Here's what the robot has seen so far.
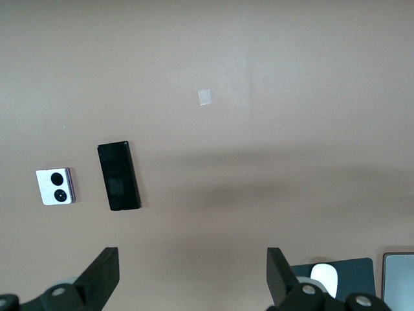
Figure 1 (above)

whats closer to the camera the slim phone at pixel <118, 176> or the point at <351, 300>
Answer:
The point at <351, 300> is closer to the camera.
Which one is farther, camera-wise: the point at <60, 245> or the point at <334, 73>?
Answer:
The farther one is the point at <60, 245>.
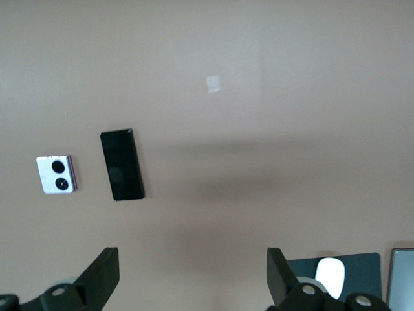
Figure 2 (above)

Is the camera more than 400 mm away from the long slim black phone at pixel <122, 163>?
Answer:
Yes
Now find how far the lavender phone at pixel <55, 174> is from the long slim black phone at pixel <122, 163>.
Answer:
I'd say 162 mm.
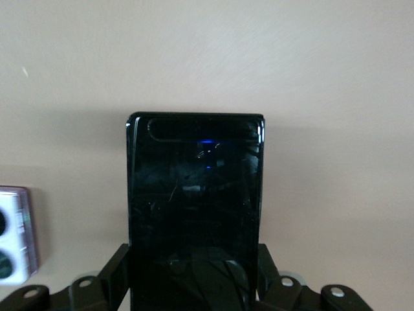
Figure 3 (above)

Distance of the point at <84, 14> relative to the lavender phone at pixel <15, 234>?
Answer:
It's about 180 mm.
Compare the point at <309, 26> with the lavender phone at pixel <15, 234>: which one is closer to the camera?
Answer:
It looks like the point at <309, 26> is nearer.
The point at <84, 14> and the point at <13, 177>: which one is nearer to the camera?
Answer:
Going with the point at <84, 14>.
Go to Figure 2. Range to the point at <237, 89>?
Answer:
It's roughly 490 mm from the lens.
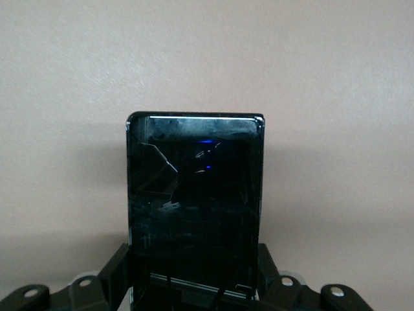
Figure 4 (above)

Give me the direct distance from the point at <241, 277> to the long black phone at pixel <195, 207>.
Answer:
About 46 mm, straight-line.
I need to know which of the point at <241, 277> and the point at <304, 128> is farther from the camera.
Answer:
The point at <304, 128> is the farther one.
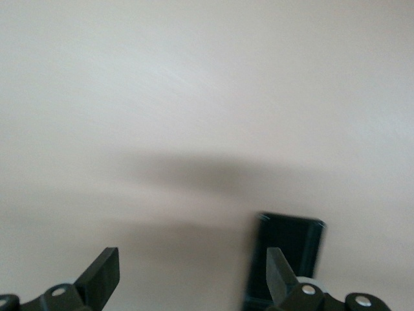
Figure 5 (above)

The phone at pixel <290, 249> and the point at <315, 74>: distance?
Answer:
approx 181 mm
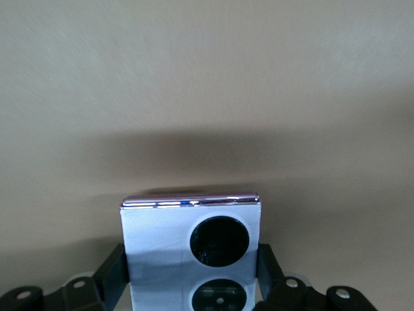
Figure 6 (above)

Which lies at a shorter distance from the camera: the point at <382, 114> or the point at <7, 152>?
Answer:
The point at <7, 152>, it seems.
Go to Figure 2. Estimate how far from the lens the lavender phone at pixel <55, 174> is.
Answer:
Its depth is about 562 mm.
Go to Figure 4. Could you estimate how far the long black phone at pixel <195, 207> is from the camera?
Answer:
About 135 mm.
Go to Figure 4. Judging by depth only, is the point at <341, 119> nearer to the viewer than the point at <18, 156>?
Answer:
No
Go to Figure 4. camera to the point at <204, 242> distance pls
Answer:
The camera is 136 mm from the point at <204, 242>.
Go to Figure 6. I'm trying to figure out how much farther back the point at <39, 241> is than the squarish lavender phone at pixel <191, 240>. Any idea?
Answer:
Estimated 26 mm.
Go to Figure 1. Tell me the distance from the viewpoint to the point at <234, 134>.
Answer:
It's about 527 mm away.
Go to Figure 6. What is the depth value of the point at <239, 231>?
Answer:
Estimated at 134 mm.
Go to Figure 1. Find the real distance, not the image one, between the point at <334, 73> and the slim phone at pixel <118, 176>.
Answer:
501 mm or so.
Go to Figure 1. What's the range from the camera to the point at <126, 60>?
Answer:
About 520 mm from the camera.
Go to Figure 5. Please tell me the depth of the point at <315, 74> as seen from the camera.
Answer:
Approximately 247 mm.
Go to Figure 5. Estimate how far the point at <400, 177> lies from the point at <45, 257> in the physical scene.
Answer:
It's about 384 mm.
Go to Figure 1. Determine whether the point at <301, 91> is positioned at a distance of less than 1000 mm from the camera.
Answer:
Yes
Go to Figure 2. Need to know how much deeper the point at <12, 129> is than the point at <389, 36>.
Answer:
It's 119 mm farther away.
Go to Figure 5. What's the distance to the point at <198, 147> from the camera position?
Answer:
It's 250 mm away.
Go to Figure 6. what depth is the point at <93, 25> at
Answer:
142 mm or so.
